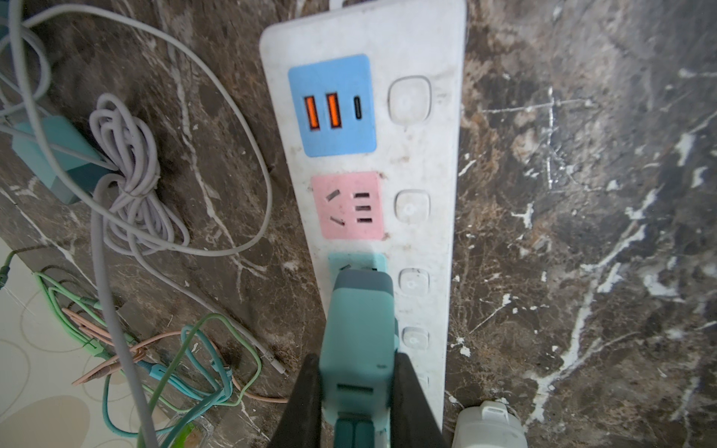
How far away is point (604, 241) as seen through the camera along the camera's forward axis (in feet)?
0.433

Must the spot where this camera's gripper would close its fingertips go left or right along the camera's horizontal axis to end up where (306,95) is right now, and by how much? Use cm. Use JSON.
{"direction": "left", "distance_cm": 2.0}

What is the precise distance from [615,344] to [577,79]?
0.158 metres

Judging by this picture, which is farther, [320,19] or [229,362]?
[229,362]

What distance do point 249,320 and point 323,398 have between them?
0.609 ft

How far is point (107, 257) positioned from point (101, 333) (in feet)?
0.482

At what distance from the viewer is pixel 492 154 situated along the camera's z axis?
4.93 inches

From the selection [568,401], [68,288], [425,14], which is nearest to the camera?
[425,14]

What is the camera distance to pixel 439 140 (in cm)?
9.9

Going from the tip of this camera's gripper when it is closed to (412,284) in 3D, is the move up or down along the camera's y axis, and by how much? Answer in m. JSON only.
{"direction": "up", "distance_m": 0.020}

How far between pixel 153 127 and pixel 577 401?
357 mm

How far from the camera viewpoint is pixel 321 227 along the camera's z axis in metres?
0.131

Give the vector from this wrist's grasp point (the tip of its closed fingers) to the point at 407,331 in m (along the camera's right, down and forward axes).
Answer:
(0.030, 0.009, 0.052)

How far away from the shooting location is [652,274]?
0.134 meters

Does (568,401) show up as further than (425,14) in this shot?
Yes

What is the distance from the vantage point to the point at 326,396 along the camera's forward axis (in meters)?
0.081

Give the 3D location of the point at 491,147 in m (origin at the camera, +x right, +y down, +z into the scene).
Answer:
(0.067, -0.035, 0.124)

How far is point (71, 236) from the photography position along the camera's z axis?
9.70 inches

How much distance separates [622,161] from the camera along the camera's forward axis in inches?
4.49

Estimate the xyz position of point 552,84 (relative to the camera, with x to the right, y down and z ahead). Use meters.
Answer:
(0.084, -0.056, 0.107)

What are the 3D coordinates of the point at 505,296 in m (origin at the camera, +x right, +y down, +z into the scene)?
(0.097, 0.044, 0.162)

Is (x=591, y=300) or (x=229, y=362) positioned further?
(x=229, y=362)

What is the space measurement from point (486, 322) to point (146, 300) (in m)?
0.330

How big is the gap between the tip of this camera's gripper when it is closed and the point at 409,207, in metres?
0.065

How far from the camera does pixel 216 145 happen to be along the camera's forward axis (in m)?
0.160

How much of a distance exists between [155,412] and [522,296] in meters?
0.622

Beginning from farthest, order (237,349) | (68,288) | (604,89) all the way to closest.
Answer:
(68,288), (237,349), (604,89)
